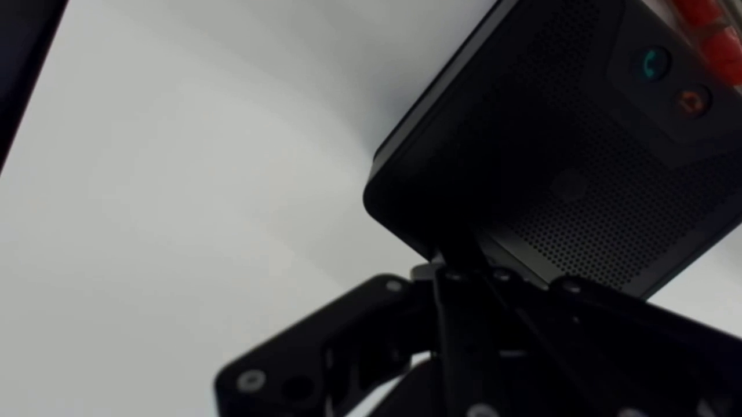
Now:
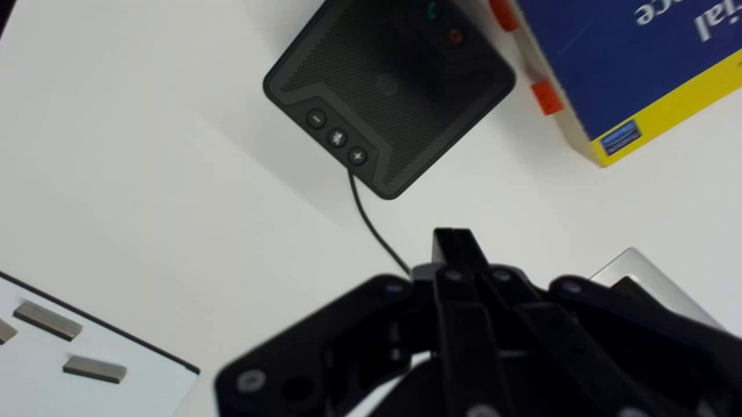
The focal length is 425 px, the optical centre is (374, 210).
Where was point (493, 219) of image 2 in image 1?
hidden
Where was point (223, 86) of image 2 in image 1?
[295, 190]
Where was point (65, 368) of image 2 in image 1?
out of view
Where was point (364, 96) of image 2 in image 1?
[529, 205]
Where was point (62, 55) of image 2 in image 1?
[92, 166]
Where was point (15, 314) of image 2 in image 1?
out of view
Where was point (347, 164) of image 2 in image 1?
hidden
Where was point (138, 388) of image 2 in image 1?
out of view
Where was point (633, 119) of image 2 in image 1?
out of view
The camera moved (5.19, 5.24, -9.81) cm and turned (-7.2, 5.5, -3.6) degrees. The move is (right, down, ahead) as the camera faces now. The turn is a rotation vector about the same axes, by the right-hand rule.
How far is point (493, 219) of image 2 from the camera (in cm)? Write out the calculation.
Same point in image 1: hidden, so can't triangulate
Depth ~ 38.1 cm
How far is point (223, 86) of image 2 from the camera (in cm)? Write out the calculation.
Same point in image 1: (295, 190)
Lens distortion: small
Without the rotation = (295, 190) rotated by (7.2, -5.5, 3.6) degrees = (254, 128)
Shift in y = 128 - 86 = 42 px
Pixels from centre = 128 - 210 = -82 px
Depth = (focal length * move down - pixels from centre * move ahead) / shift = (425 * 5.24 - (-82) * (-9.81)) / 42 = (2227 - 804.42) / 42 = 1422.58 / 42 = 33.9 cm
